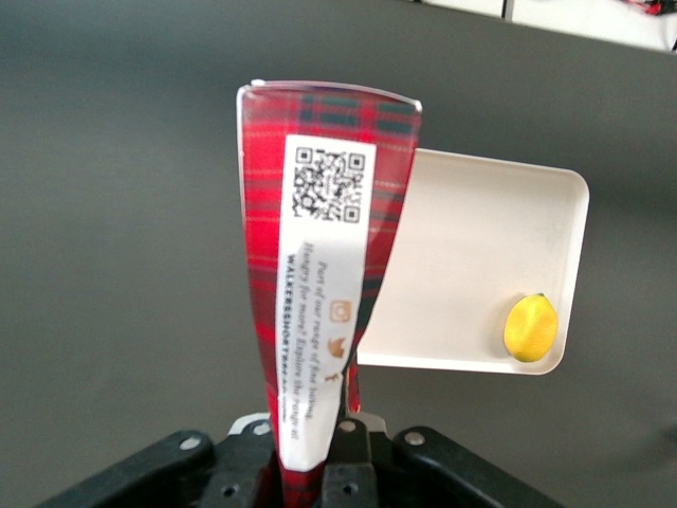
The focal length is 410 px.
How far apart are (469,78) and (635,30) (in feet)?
0.740

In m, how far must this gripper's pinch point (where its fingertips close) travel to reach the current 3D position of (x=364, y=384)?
0.380

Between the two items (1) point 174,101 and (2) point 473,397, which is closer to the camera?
(1) point 174,101

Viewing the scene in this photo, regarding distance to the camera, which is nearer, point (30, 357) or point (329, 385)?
point (329, 385)

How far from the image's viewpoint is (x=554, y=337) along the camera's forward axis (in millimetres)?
496

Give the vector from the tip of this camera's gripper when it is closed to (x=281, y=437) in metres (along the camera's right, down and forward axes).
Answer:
(-0.002, -0.011, -0.068)

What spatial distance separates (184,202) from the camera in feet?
1.556

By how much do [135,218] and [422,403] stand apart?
42.3cm

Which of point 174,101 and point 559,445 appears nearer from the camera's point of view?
point 174,101

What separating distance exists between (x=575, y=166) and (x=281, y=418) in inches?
21.96

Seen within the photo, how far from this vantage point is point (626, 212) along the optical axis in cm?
54.2

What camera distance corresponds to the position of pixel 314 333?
0.291 feet

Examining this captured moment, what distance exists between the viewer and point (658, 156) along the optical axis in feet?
1.766

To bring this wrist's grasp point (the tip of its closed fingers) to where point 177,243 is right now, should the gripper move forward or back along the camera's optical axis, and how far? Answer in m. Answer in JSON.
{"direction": "forward", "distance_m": 0.315}

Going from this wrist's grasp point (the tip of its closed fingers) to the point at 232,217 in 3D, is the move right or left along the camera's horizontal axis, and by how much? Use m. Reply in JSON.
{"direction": "left", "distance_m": 0.116}

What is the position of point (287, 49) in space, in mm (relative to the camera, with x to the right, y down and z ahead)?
(-62, -242, 469)

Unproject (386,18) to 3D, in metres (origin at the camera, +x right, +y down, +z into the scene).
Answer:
(0.053, -0.282, 0.478)

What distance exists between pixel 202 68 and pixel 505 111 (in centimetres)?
36.4

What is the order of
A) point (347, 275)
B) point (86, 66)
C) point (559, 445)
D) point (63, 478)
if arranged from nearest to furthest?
point (347, 275) < point (86, 66) < point (63, 478) < point (559, 445)

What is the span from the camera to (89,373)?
1.584 feet

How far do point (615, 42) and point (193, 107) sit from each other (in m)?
0.525

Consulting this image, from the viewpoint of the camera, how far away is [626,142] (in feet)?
1.742

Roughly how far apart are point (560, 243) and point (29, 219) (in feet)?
2.104

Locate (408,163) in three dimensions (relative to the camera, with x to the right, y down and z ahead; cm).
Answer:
(1.4, -2.0, 8.7)

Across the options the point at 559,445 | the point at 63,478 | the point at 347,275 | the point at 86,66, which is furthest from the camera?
the point at 559,445

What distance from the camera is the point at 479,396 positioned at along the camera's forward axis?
54.7 cm

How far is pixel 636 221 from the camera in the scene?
1.788 ft
